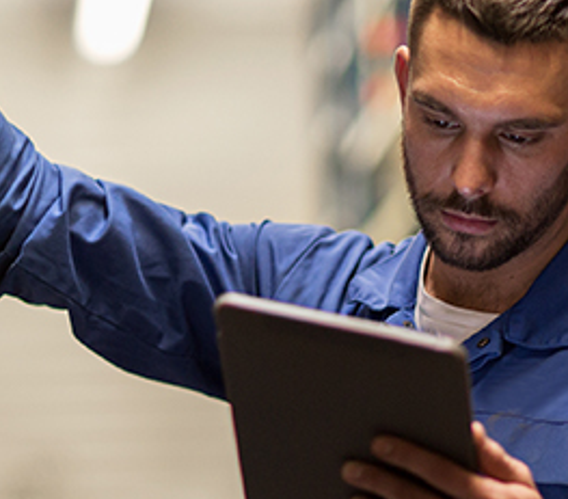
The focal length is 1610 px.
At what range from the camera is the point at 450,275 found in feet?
6.74

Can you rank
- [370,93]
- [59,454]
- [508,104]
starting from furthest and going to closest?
[59,454] → [370,93] → [508,104]

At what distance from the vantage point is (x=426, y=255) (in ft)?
7.09

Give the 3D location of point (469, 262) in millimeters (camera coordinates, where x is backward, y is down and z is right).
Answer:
(-1947, 16, 225)

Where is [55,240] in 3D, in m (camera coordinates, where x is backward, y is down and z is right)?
(-2.05, -0.01, -0.29)

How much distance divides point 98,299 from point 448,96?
54 cm

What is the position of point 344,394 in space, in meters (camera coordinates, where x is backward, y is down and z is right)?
(-1.49, 0.13, 0.06)

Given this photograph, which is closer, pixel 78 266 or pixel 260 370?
pixel 260 370

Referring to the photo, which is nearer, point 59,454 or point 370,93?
point 370,93

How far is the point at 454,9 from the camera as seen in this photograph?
6.35ft

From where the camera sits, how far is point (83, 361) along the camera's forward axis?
9.27 m

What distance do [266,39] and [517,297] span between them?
805 centimetres

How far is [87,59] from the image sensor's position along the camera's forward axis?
9.72m

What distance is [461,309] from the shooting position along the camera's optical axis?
2054 mm

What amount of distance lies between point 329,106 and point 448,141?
7.07 meters

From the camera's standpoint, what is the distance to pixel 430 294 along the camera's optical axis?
2.10 meters

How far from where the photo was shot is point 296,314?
146cm

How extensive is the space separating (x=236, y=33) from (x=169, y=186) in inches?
42.2

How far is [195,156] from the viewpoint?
9.71 m

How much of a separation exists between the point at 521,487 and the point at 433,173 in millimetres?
574

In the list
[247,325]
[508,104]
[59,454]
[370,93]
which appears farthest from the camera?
[59,454]

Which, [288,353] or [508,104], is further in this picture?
[508,104]

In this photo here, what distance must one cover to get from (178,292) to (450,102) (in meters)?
0.47
